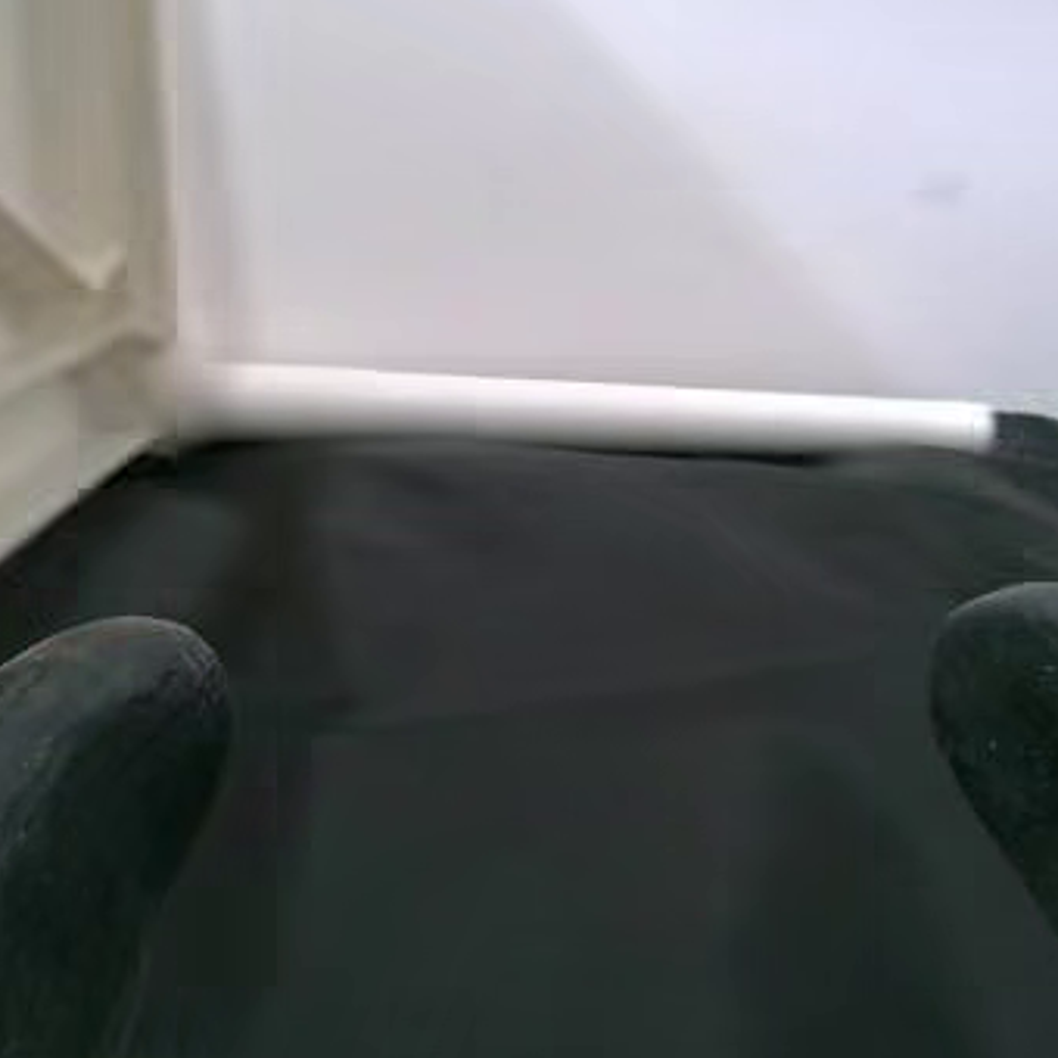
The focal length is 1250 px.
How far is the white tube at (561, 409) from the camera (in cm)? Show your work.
True size ~ 35.8 cm
Edge pixels: (185, 400), (994, 421)
Apparent size = sqrt((994 - 185)**2 + (421 - 400)**2) = 809 px
Depth = focal length * true size / apparent size = 1250 * 35.8 / 809 = 55.3 cm
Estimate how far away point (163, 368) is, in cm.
53.6
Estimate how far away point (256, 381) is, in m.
0.57
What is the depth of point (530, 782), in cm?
28.0
